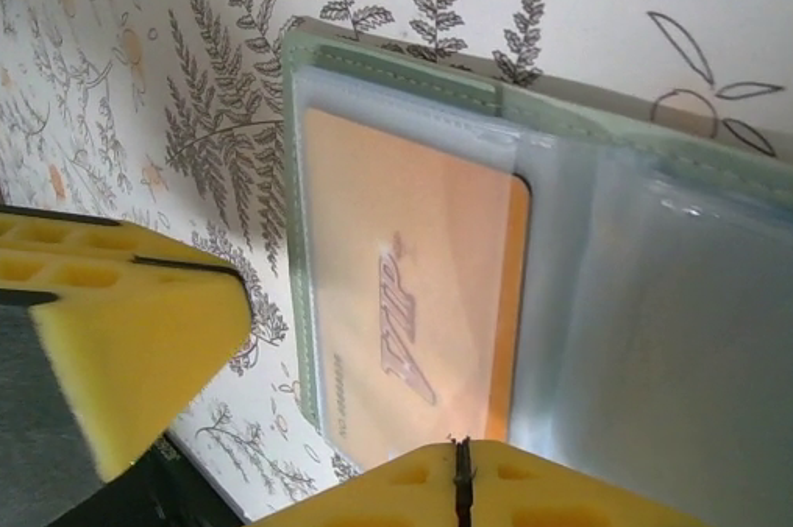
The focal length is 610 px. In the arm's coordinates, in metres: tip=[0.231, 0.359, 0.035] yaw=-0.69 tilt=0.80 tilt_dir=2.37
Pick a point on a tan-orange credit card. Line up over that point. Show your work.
Tan-orange credit card: at (417, 229)
Going straight down, the gripper lands at: (527, 422)
Error right in the picture ≈ -0.027 m
Error up in the picture ≈ 0.027 m
Picture right, in the arm's axes = (cos(yaw), sin(yaw)) = (cos(-0.69), sin(-0.69)) = (0.771, -0.637)
Picture up, in the arm's axes = (-sin(yaw), cos(yaw)) = (0.637, 0.771)
Move = error right × picture right + error up × picture up = -0.027 × (0.771, -0.637) + 0.027 × (0.637, 0.771) = (-0.004, 0.038) m
Target = tip + move = (0.231, 0.359) + (-0.004, 0.038) = (0.227, 0.397) m
Distance to move = √((-0.004)² + 0.038²) = 0.038 m
Lined up to begin with (within 0.02 m)? 0.038 ≥ 0.02, so no
